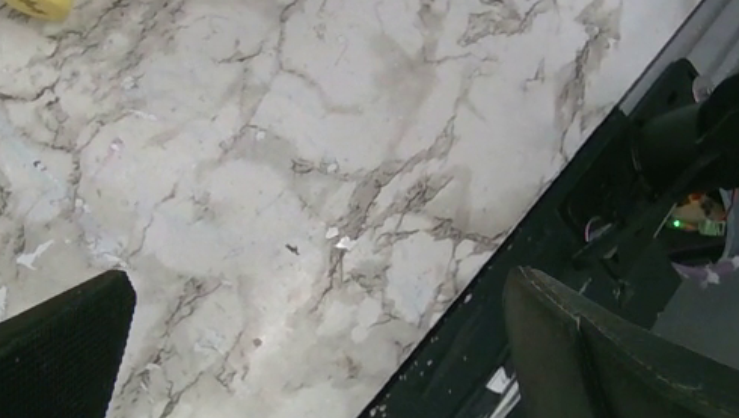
Work out how far the surface at (x=8, y=252) is from the camera's viewpoint.
Answer: 29.4 centimeters
What's the 3D distance the surface at (x=165, y=282) to the surface at (x=454, y=196)?
Answer: 18.7 centimeters
So how far away from us is the surface at (x=130, y=308) in this picture?
Answer: 15.0 centimeters
Give the 3D distance separating the surface at (x=130, y=308) and the surface at (x=593, y=30).
Answer: 44.9 centimeters
What is the distance between the surface at (x=174, y=79) and the surface at (x=689, y=266), measured point to point?
Answer: 39.7 centimeters
